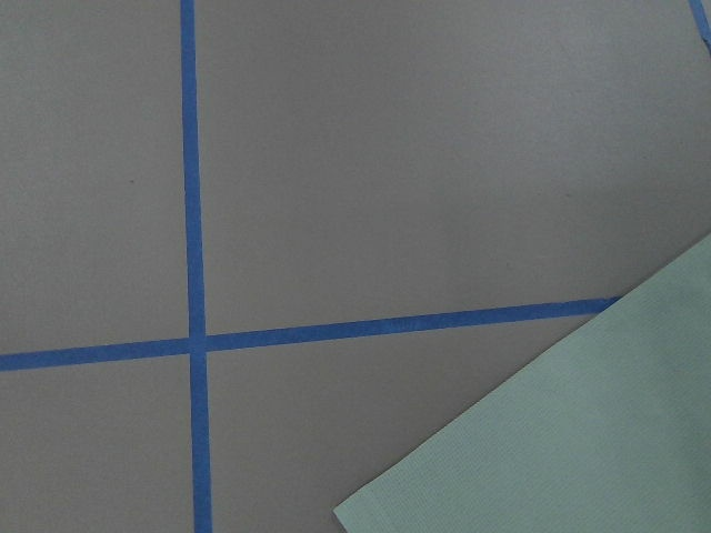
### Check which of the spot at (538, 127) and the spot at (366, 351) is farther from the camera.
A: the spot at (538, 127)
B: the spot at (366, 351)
A: the spot at (538, 127)

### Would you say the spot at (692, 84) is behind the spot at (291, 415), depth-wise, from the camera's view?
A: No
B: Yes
B: Yes

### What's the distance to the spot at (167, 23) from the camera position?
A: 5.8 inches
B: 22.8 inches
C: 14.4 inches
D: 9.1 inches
C: 14.4 inches

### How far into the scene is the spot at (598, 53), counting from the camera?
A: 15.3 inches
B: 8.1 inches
A: 15.3 inches

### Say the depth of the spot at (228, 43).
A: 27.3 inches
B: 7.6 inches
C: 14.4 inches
C: 14.4 inches

